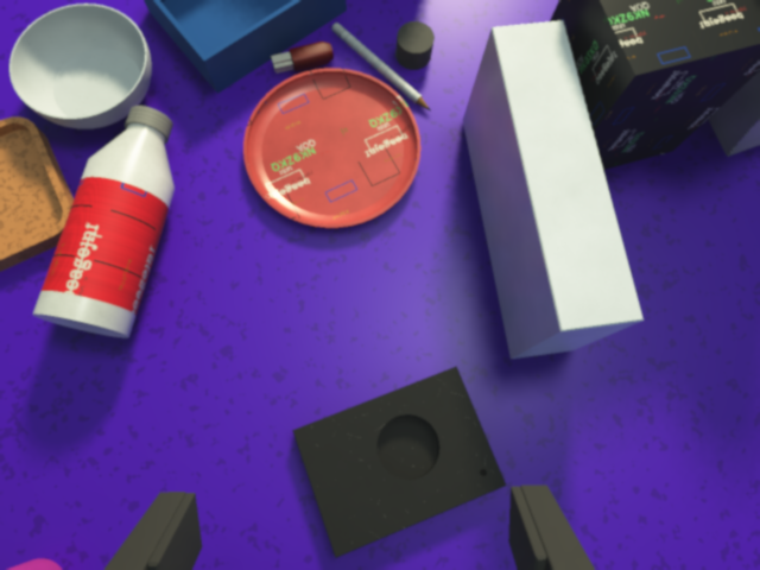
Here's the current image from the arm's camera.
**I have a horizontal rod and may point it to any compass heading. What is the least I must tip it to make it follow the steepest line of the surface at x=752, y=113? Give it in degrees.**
73°

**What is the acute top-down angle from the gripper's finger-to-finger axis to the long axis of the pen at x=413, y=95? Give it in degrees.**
46°

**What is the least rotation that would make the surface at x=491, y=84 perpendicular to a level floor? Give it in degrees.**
0°

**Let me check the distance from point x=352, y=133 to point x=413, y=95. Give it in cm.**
5.8 cm

